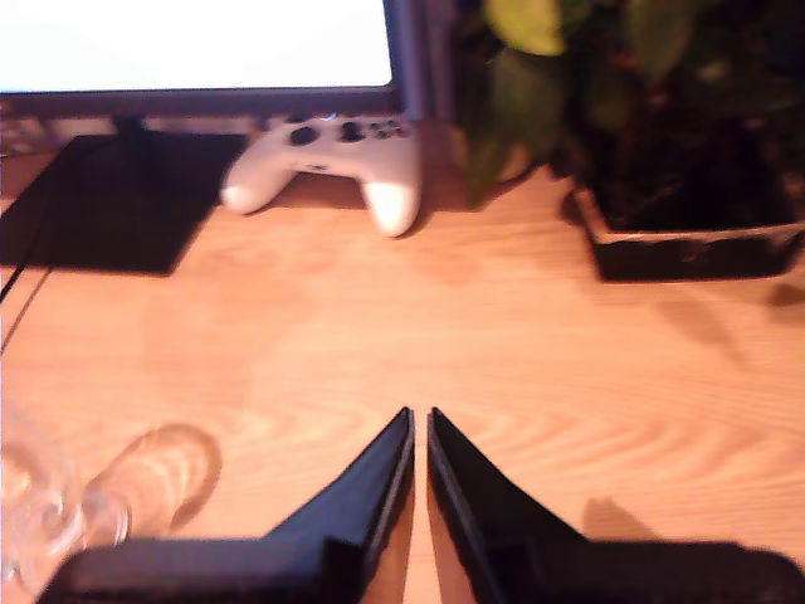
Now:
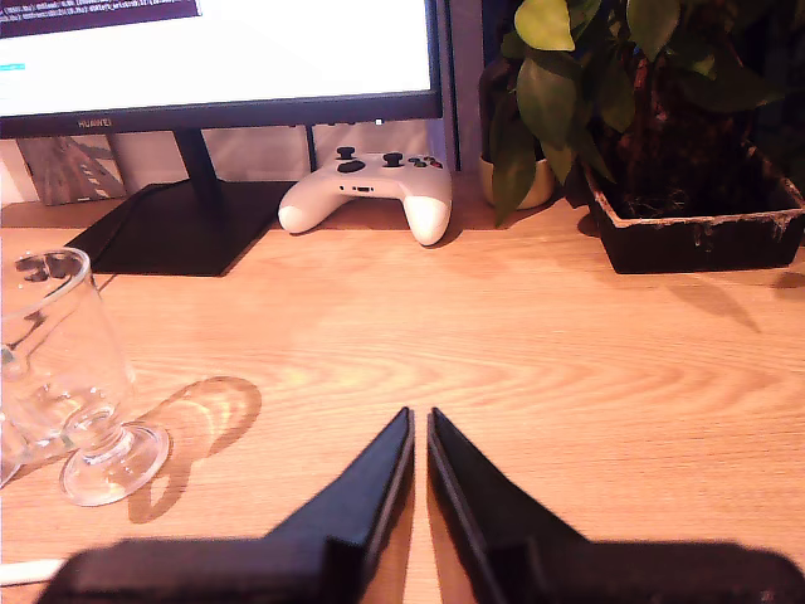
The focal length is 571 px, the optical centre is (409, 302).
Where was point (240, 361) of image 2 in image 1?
[196, 403]
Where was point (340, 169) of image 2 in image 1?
[291, 139]
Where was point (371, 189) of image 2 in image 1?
[327, 167]
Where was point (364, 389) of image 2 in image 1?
[330, 444]
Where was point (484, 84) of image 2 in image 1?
[456, 38]
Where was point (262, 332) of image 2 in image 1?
[217, 362]
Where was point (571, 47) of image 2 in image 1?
[557, 50]
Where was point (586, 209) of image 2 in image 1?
[568, 184]
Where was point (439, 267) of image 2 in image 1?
[407, 268]
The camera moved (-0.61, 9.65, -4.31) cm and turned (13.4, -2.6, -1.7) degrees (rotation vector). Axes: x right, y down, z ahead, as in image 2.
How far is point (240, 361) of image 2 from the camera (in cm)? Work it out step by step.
In image 1: (196, 403)
Lens distortion: small
With the camera's turn undone = (196, 403) rotated by (-13.4, 2.6, 1.7) degrees = (206, 540)
Disparity in y = 540 - 361 = 179 px
Pixels from centre = 540 - 302 = 238 px
Depth = (focal length · move down - pixels from centre · move ahead) / disparity = (571 · 9.65 - 238 · (-4.31)) / 179 = (5510.15 - (-1025.78)) / 179 = 6535.93 / 179 = 36.5 cm
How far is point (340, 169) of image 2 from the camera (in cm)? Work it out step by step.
In image 1: (291, 139)
Lens distortion: small
With the camera's turn undone = (291, 139) rotated by (-13.4, 2.6, 1.7) degrees = (325, 275)
Disparity in y = 275 - 169 = 106 px
Pixels from centre = 275 - 302 = -27 px
Depth = (focal length · move down - pixels from centre · move ahead) / disparity = (571 · 9.65 - (-27) · (-4.31)) / 106 = (5510.15 - 116.37) / 106 = 5393.78 / 106 = 50.9 cm
